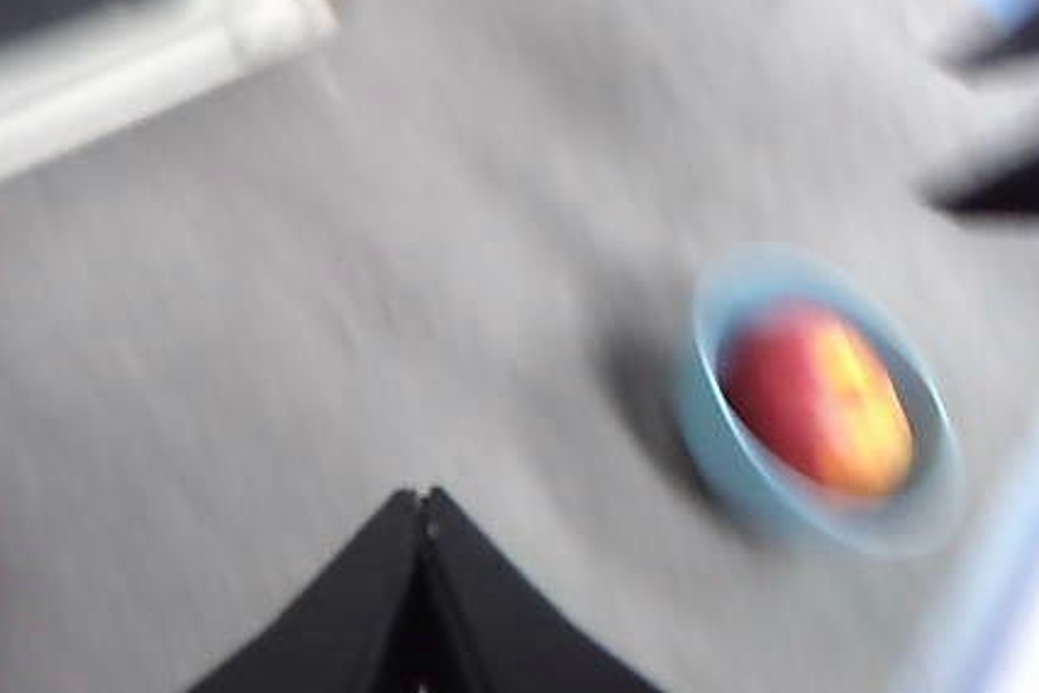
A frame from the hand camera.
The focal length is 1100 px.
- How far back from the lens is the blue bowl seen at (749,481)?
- It's roughly 44.0 cm from the lens.
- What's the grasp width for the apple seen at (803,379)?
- About 6.0 cm across.
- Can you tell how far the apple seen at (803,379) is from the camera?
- Around 43.7 cm.
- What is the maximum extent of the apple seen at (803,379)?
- I'd guess 8.5 cm.
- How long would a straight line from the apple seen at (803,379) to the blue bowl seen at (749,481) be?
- The distance is about 4.6 cm.
